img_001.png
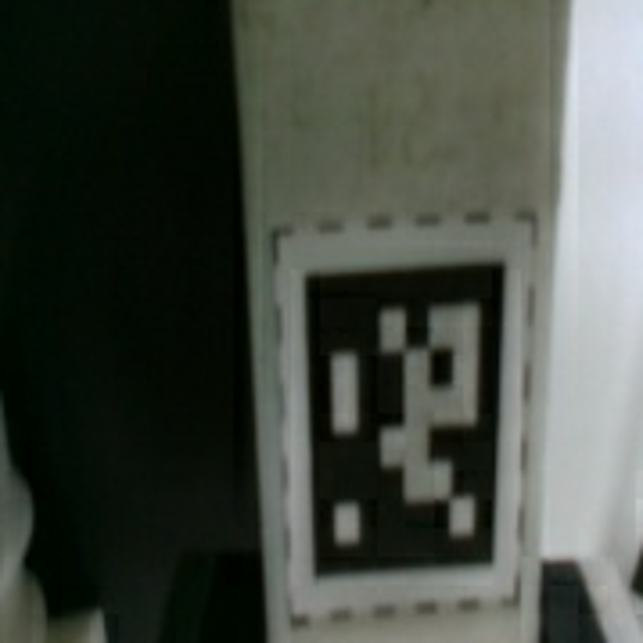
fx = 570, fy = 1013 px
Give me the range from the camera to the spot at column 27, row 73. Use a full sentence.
Looking through the camera, the spot at column 27, row 73 is about 8.9 centimetres away.

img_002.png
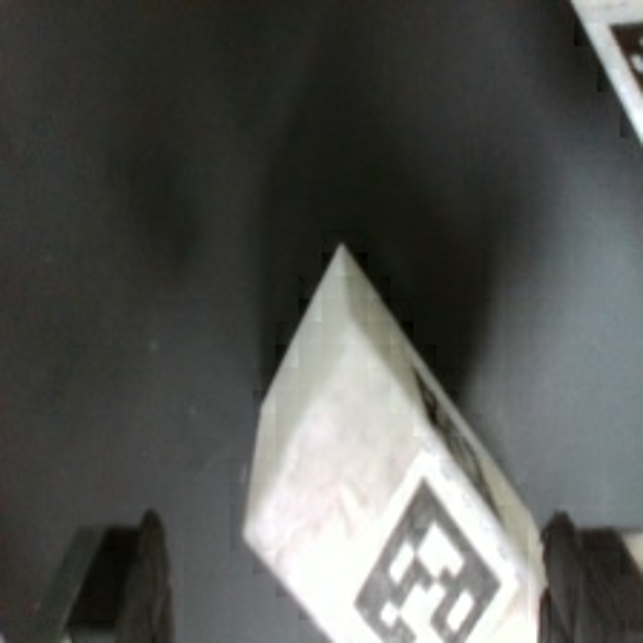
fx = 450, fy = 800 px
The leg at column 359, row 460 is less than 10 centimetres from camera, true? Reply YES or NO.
YES

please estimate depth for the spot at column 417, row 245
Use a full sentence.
The spot at column 417, row 245 appears at a camera distance of 10.2 centimetres.

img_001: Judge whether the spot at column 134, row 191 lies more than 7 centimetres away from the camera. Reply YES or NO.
YES

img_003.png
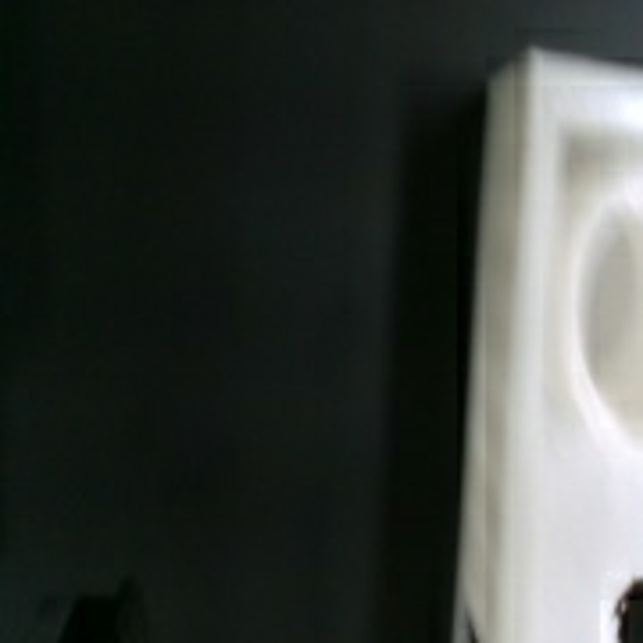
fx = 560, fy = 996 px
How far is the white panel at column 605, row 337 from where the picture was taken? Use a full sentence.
The white panel at column 605, row 337 appears at a camera distance of 14.0 centimetres.

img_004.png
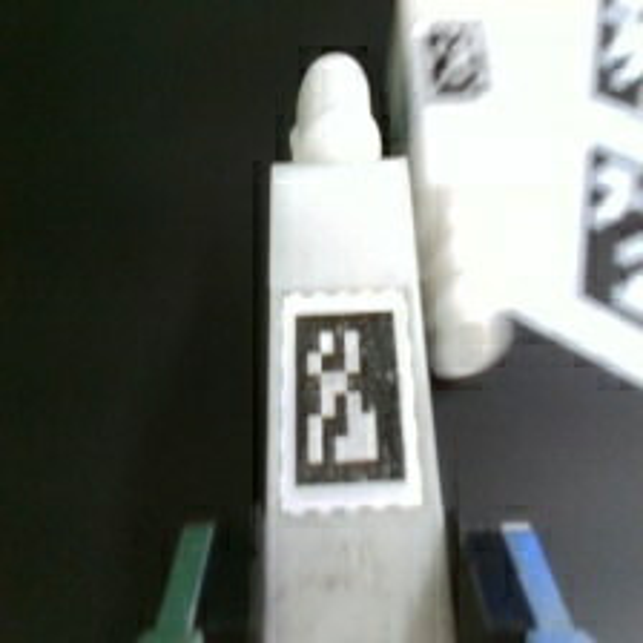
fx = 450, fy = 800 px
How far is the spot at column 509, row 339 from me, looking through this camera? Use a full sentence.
The estimated depth of the spot at column 509, row 339 from the camera is 16.1 centimetres.

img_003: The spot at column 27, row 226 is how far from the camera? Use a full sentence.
The distance between the lens and the spot at column 27, row 226 is 14.3 centimetres.

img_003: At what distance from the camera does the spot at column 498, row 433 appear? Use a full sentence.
The camera is separated from the spot at column 498, row 433 by 14.4 centimetres.

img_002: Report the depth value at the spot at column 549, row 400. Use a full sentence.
Looking through the camera, the spot at column 549, row 400 is about 10.9 centimetres away.

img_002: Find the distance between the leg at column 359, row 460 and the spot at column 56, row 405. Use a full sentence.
Taking depth into account, the leg at column 359, row 460 and the spot at column 56, row 405 are 7.5 centimetres apart.

